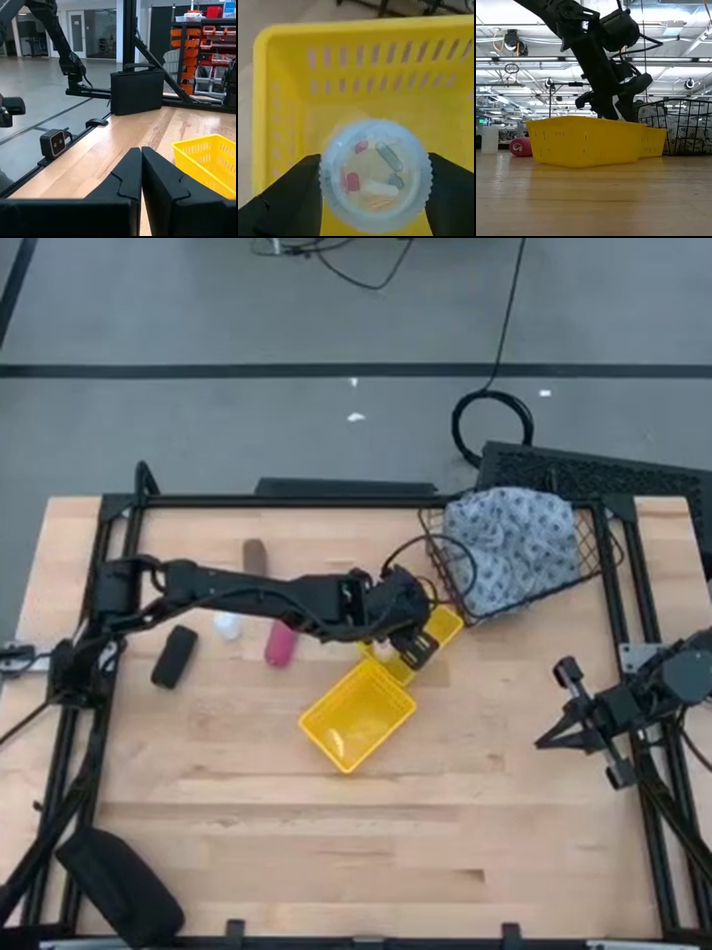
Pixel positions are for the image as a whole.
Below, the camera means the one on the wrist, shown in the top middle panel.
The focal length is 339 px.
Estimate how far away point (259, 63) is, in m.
0.12
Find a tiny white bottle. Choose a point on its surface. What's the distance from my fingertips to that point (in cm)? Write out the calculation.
Where the fingertips would meet: at (372, 165), depth: about 11.0 cm
Tiny white bottle: at (376, 170), depth: about 9.7 cm
Ahead = object depth - fingertip depth = 9.7 - 11.0 = -1.3 cm
Right of the fingertips: about 0.0 cm
Down from the fingertips: about -0.1 cm
Distance = sqrt(ahead^2 + right^2 + down^2) = sqrt((-1.3)^2 + 0.0^2 + (-0.1)^2) = 1.3 cm
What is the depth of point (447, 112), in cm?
17.5
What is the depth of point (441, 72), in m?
0.16
